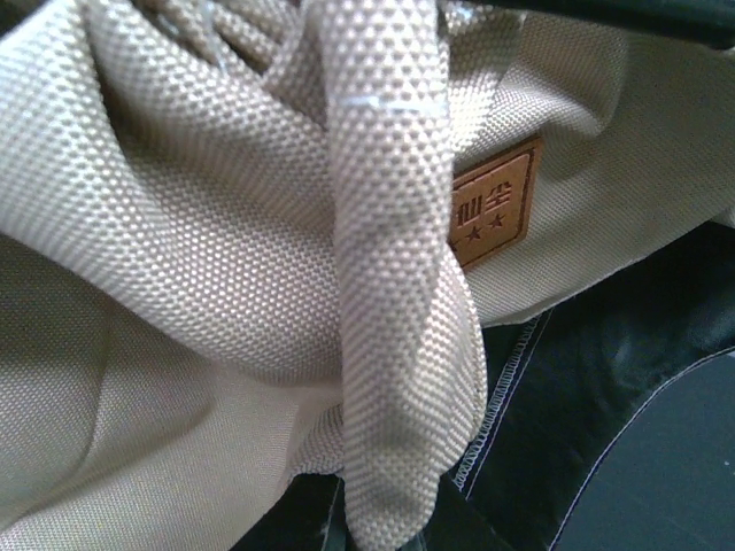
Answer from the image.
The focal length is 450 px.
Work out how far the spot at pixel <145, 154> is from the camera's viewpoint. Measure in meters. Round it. 0.06 meters
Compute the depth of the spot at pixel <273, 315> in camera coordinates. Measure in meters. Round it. 0.07 meters
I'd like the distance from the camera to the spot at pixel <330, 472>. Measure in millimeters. 67 millimeters
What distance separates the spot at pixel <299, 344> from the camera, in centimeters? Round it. 7 centimeters
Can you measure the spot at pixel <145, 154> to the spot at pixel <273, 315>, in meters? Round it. 0.03 meters
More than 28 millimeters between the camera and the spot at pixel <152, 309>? yes
